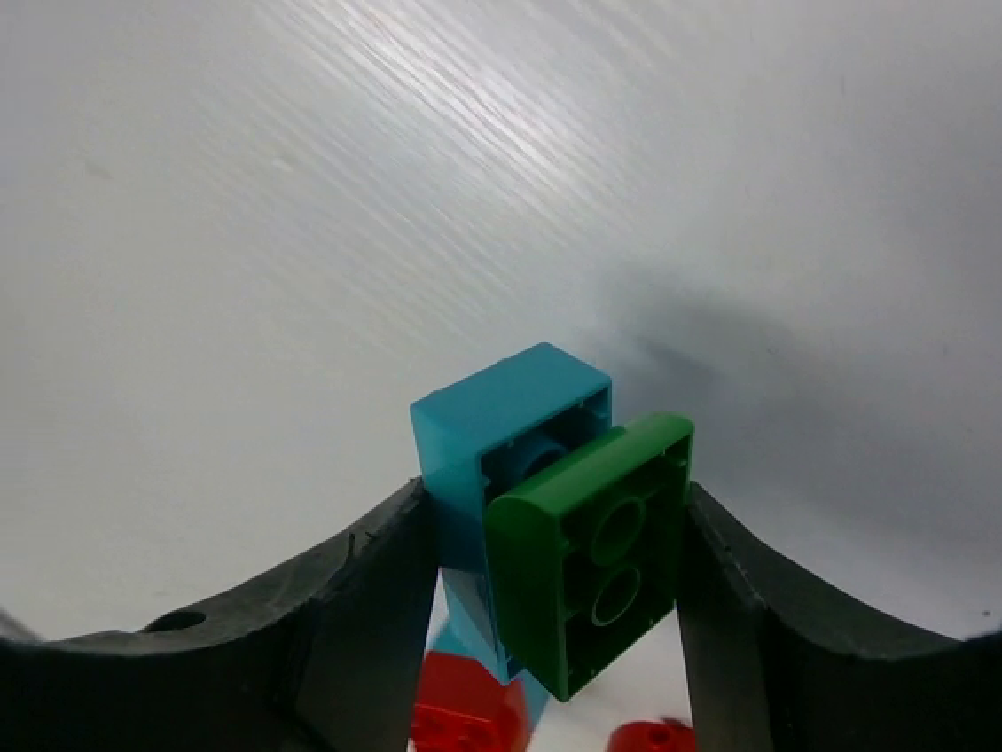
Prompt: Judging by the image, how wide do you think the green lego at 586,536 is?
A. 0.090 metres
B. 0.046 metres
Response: B

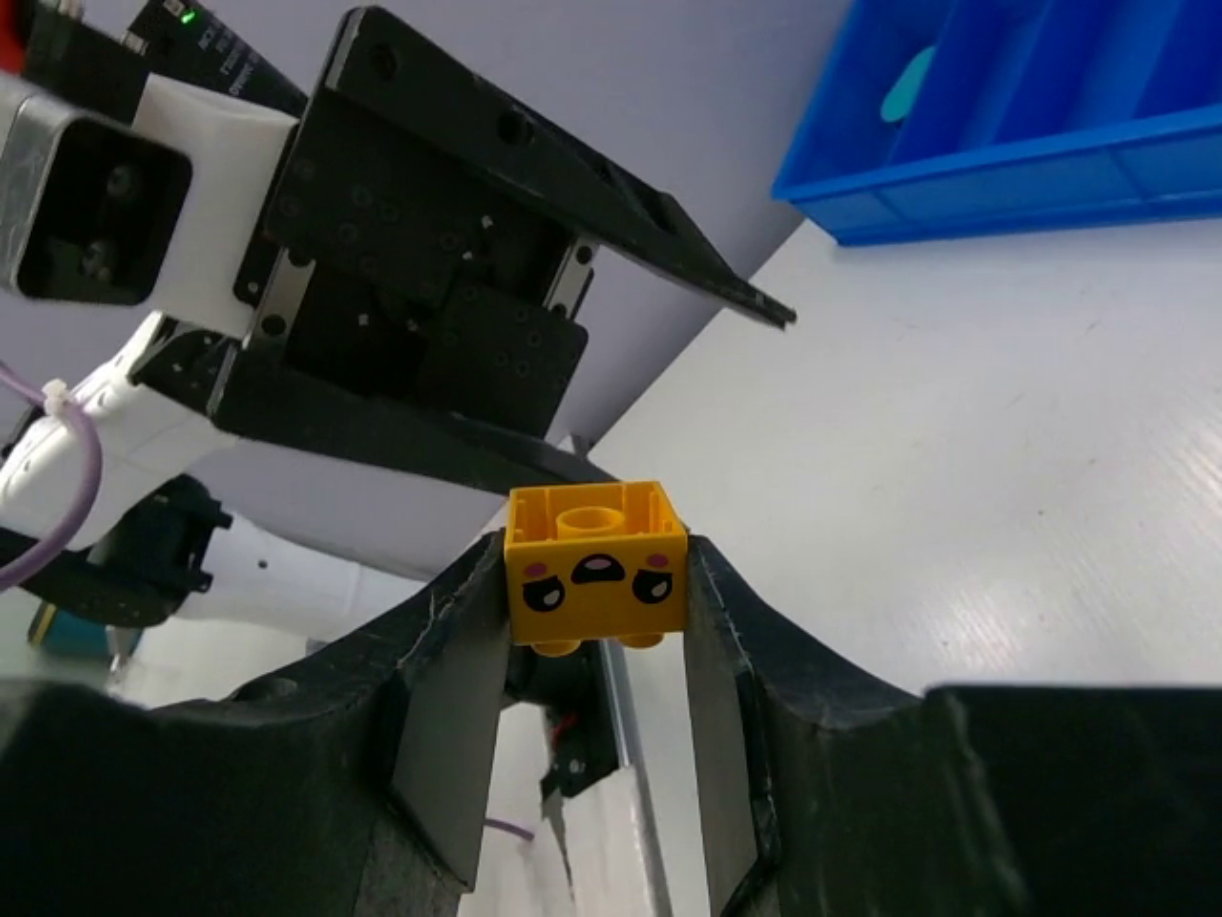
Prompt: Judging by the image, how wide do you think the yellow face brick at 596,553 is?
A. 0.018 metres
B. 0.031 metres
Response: B

